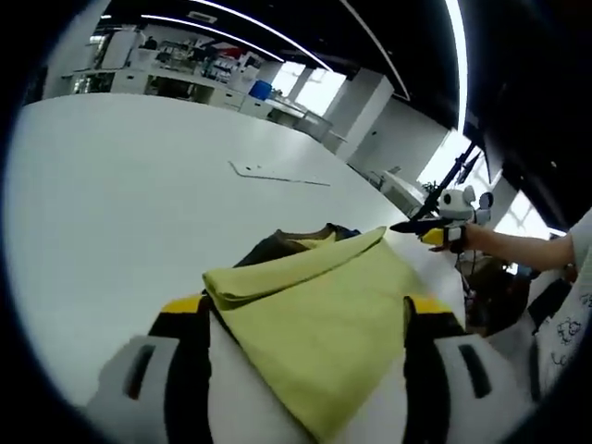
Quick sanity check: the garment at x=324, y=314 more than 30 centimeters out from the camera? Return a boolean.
false
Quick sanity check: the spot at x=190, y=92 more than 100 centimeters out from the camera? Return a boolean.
true
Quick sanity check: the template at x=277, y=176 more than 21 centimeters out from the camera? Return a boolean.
true
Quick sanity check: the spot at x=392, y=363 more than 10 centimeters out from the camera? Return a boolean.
true
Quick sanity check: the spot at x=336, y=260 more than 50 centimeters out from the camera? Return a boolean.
false
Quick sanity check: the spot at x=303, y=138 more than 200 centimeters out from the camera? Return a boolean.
false
